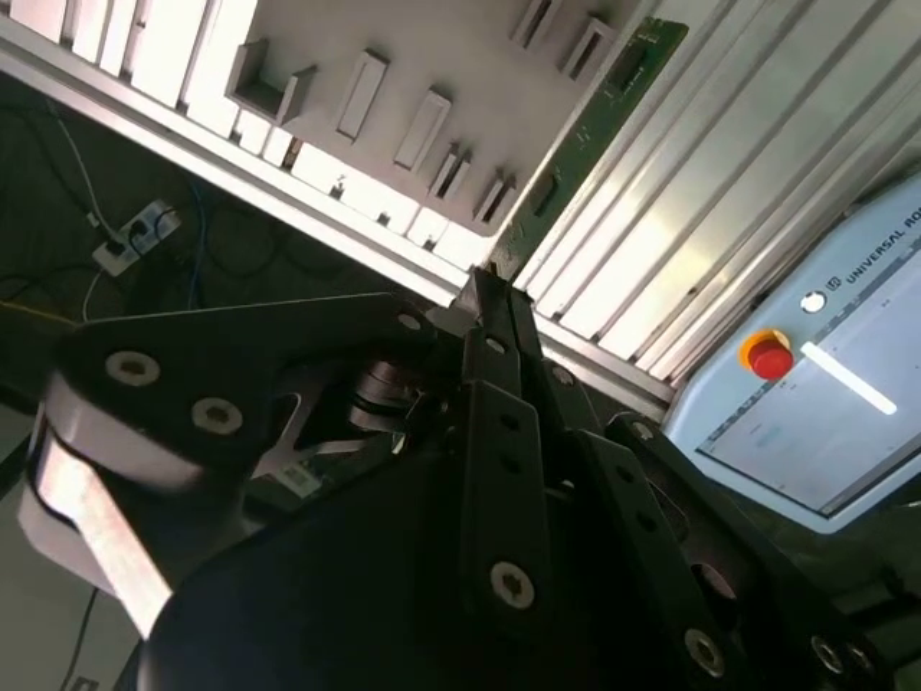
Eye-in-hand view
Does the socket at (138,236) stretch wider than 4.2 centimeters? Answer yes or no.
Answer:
Yes.
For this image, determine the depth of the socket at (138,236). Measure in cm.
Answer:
132.5 centimeters.
